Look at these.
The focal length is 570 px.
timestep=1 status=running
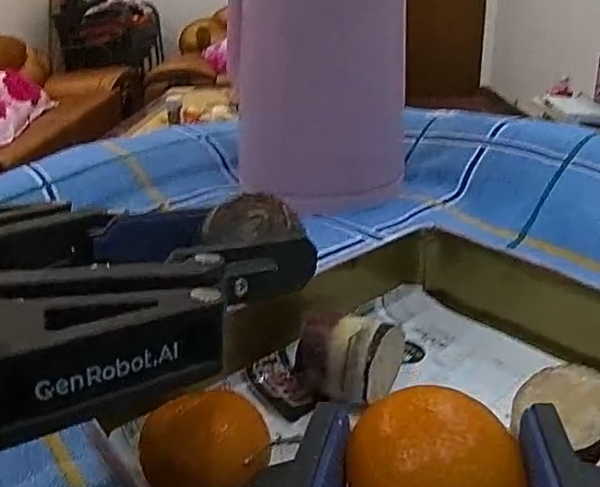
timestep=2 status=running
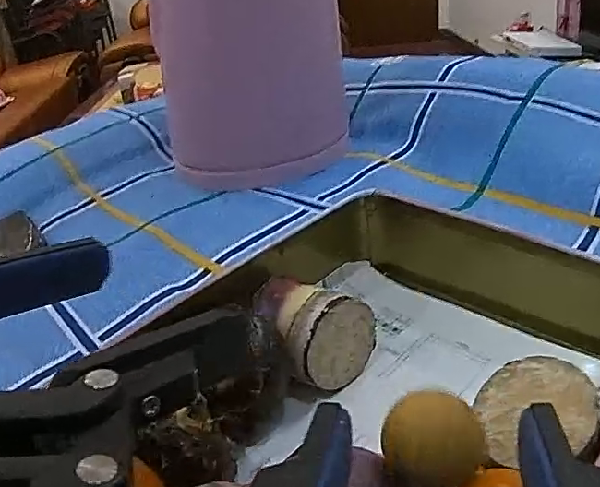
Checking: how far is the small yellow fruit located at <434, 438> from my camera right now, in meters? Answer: 0.120 m.
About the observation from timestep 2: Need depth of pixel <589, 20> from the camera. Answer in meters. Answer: It's roughly 1.878 m from the lens.
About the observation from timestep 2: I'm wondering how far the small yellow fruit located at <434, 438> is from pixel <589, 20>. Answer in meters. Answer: 2.253 m
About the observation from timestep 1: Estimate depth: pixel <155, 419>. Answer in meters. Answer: 0.178 m, roughly.
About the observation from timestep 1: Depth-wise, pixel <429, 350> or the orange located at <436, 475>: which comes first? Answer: Looks like the orange located at <436, 475>.
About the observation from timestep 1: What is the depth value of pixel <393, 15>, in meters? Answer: Around 0.391 m.
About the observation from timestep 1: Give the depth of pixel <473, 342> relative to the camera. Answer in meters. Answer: Its depth is about 0.266 m.
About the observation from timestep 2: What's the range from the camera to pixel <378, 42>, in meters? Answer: I'd estimate 4.219 m.
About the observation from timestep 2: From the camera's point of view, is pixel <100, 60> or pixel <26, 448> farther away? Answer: Pixel <100, 60>, it's more distant.
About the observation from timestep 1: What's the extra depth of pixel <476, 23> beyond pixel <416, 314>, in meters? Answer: Approximately 3.789 m.
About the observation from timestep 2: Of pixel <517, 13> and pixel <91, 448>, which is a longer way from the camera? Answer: Pixel <517, 13> is further.
